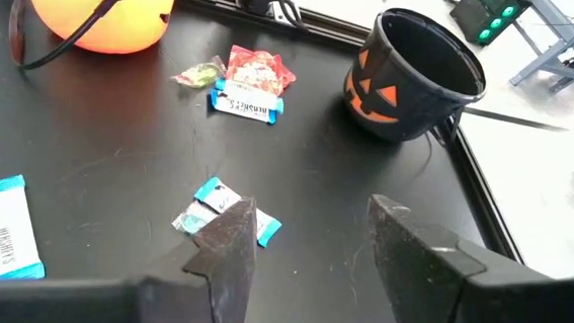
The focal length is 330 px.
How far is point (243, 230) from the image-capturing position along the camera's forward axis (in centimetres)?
8.1

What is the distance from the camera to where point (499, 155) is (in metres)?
2.226

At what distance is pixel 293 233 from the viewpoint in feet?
1.216

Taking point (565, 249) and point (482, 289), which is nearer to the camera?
point (482, 289)

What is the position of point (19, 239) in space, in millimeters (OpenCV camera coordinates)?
(-220, 64, 264)

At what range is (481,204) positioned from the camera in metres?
0.520

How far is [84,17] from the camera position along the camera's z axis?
33.3cm

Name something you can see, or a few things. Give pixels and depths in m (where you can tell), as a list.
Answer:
- orange bowl (99, 15): 0.318 m
- black bowl (414, 70)

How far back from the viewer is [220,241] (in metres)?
0.073

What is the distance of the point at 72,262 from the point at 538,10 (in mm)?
3678

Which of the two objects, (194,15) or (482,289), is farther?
(194,15)

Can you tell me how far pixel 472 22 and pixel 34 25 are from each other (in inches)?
141.33

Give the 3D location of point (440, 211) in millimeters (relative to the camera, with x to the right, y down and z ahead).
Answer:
(224, 72, 483)

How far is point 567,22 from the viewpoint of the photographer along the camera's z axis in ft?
8.606

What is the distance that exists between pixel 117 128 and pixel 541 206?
2.508 m

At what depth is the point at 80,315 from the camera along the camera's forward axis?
3.5 centimetres

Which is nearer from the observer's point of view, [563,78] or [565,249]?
[565,249]

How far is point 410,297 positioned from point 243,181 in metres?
0.313
